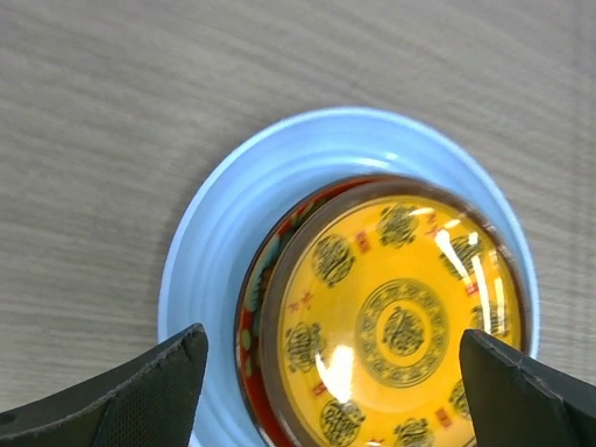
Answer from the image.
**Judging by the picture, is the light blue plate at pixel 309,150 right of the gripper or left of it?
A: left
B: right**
A

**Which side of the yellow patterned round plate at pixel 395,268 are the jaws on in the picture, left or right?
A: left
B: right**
A

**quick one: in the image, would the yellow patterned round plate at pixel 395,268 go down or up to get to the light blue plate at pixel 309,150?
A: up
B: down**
A

